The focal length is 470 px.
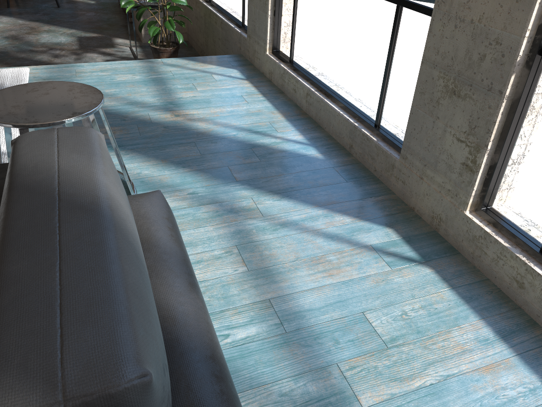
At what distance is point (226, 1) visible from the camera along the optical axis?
455 cm

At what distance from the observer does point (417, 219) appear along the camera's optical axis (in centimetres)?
211

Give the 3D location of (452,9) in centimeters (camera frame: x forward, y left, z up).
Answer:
(176, -68, 72)

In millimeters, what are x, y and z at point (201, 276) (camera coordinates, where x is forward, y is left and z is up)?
(1726, 256, -270)

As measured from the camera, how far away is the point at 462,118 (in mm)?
1798

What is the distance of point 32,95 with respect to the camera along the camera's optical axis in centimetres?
184

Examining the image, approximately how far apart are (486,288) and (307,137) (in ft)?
4.51

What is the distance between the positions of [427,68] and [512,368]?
1175 mm

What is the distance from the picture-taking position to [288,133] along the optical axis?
2.81m

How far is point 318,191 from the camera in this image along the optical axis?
2.27 m

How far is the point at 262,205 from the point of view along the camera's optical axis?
84.3 inches

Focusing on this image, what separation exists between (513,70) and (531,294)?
0.77m

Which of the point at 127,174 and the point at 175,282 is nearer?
the point at 175,282

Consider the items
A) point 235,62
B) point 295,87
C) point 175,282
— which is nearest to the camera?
point 175,282

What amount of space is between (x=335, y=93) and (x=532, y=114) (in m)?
1.38

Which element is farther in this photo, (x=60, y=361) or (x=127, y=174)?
(x=127, y=174)

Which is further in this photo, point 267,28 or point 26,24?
point 26,24

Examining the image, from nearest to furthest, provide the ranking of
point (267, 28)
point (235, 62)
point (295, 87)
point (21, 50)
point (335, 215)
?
point (335, 215)
point (295, 87)
point (267, 28)
point (235, 62)
point (21, 50)

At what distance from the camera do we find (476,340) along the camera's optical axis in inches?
60.6

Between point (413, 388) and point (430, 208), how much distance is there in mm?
905

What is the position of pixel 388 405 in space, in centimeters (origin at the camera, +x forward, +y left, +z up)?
(132, -33, -57)

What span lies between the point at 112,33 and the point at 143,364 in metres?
6.44

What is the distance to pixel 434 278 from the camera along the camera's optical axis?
1.79 meters
